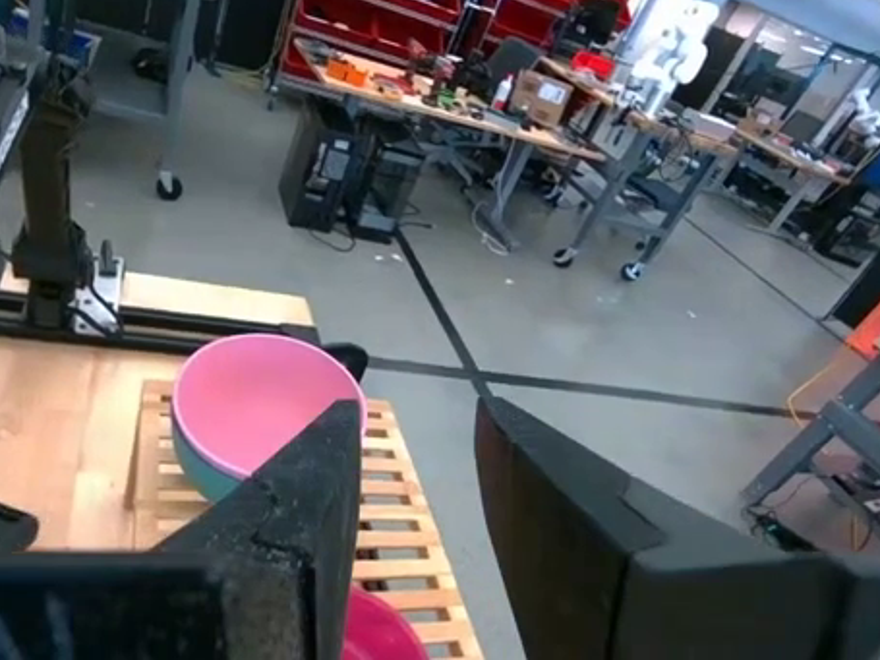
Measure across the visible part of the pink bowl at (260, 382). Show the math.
Real span ≈ 14.2 cm
Opposite edges: (180, 428), (343, 366)
Span in the image = √((343 - 180)² + (428 - 366)²) = 174 px
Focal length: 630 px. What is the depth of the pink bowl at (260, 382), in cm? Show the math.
Distance = focal length · real span / span in the image = 630 · 14.2 / 174 = 51.4 cm
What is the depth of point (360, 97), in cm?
313.3
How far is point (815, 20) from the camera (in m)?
5.059
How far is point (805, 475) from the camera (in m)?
2.595
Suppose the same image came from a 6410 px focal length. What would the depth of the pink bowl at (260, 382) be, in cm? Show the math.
Distance = focal length · real span / span in the image = 6410 · 14.2 / 174 = 523.1 cm
